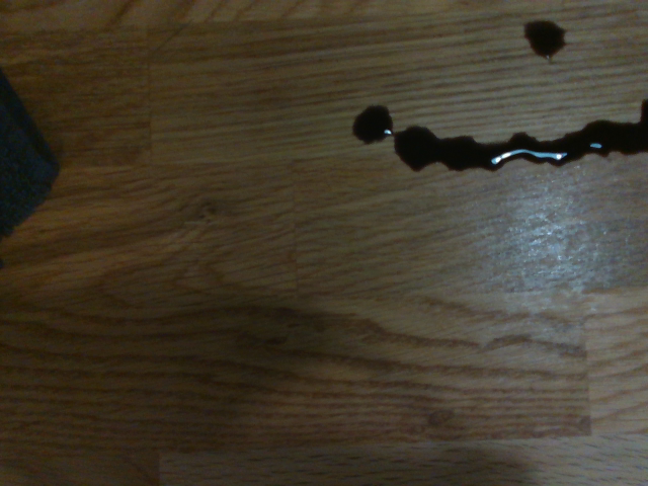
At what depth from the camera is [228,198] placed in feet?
0.738

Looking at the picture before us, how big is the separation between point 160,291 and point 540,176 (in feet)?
0.475

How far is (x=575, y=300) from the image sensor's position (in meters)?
0.224

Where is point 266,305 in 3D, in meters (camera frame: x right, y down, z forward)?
(-0.021, 0.025, 0.224)

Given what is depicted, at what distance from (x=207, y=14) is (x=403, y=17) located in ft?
0.236

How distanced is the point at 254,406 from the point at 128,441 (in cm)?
4.7

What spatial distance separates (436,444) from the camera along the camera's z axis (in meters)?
0.222

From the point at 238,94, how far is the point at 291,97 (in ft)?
0.064

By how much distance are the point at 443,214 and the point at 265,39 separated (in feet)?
0.300

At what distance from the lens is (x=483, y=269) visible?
0.224 meters

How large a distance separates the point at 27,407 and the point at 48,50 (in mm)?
129

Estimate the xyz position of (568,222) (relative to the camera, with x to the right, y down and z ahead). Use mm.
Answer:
(88, -6, 225)

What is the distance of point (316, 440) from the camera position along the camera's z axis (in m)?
0.222

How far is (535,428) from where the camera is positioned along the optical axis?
22.2 cm

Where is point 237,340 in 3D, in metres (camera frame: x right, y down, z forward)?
(-0.032, 0.038, 0.224)

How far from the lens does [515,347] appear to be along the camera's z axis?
22.3 cm

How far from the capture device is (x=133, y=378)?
22.3 centimetres

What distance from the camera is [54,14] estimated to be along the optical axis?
22.6 centimetres
